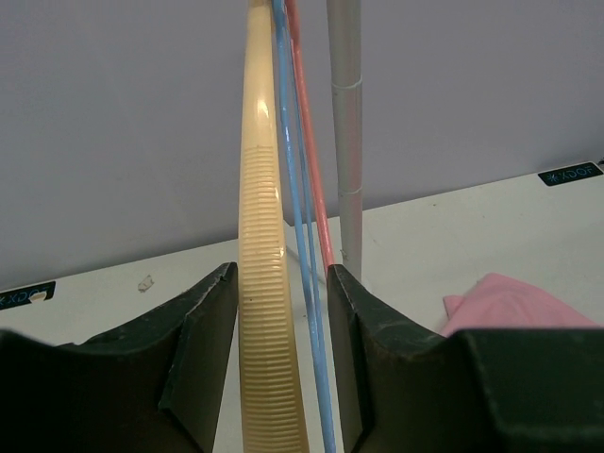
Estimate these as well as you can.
Do we move right or left to line up with the upright post @ (346, 142)? If it isn't there, say not visible.
Answer: Right, I think.
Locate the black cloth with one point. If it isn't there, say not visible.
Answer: not visible
